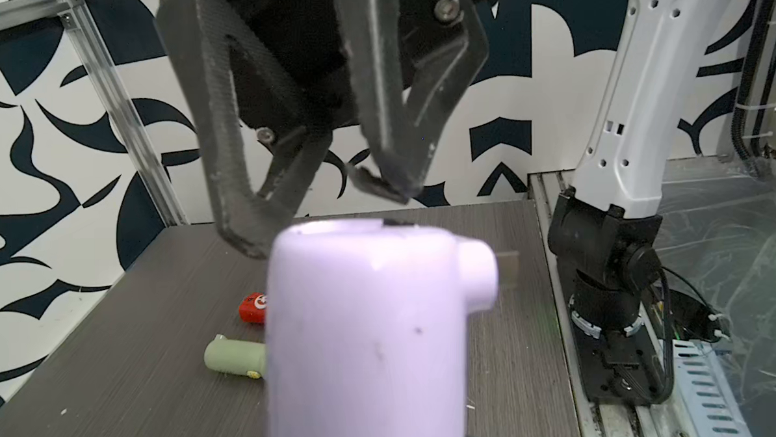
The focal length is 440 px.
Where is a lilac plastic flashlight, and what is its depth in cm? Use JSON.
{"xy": [376, 289], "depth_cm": 6.4}
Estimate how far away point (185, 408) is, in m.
0.519
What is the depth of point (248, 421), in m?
0.486
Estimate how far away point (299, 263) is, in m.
0.068
